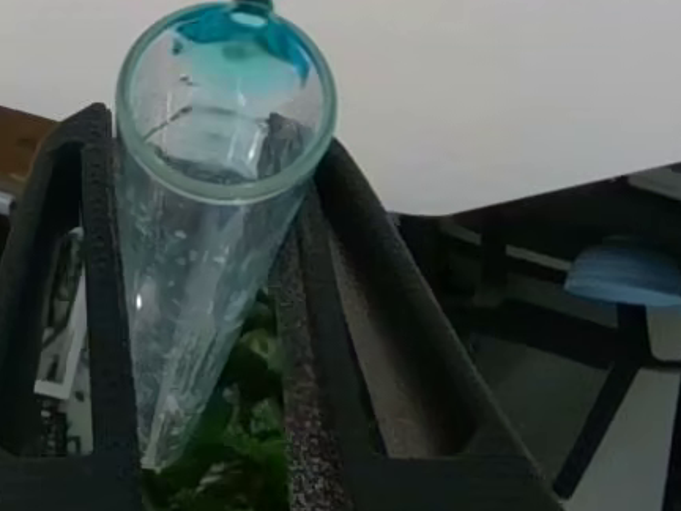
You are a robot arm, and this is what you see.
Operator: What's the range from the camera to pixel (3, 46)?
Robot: Depth: 37 cm.
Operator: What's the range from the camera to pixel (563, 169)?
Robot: Depth: 40 cm.
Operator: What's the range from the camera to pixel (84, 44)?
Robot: Depth: 36 cm.
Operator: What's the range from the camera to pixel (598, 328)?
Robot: Depth: 247 cm.
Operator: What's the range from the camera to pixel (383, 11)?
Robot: Depth: 28 cm.
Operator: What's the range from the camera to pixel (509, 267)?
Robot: Depth: 235 cm.
